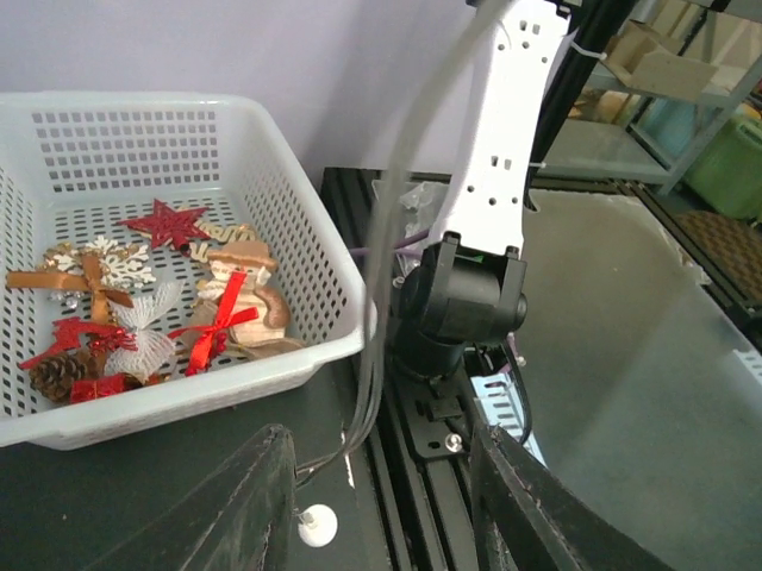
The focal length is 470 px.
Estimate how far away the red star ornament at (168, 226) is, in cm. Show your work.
Physical size ≈ 8.4 cm
Endpoints: (124, 219), (208, 233)
Apparent size = √((208 - 124)² + (233 - 219)²) = 85 px
Distance = focal length · physical size / apparent size = 470 · 8.4 / 85 = 46.4 cm
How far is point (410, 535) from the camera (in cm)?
35.0
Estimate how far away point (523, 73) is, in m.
0.340
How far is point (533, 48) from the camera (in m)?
0.339
